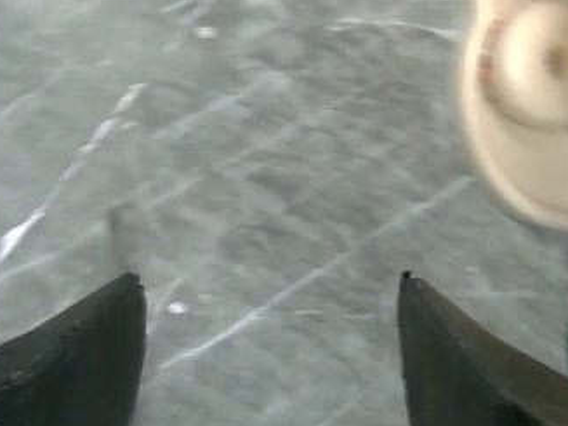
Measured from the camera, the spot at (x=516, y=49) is 35.7 cm away.
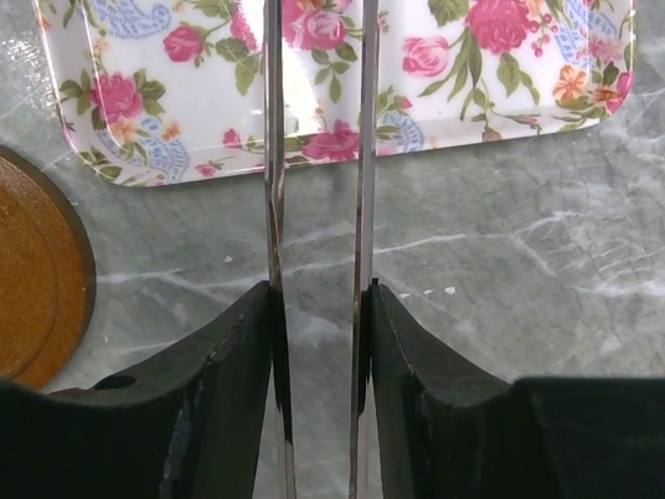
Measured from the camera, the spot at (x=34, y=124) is 17.5 cm away.
